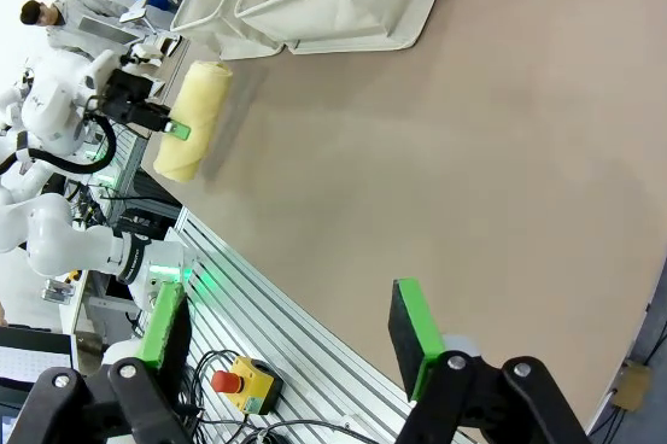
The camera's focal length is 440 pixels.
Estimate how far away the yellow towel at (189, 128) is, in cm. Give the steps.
Actual size ~ 22.1 cm
Edges: (171, 179), (213, 63)
Size in pixels = sqrt((213 - 171)**2 + (179 - 63)**2) = 123 px
Depth = focal length * actual size / size in pixels = 440 * 22.1 / 123 = 79.1 cm
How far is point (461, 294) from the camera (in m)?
0.339
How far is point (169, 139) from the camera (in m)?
0.768
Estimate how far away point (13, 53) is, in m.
4.266
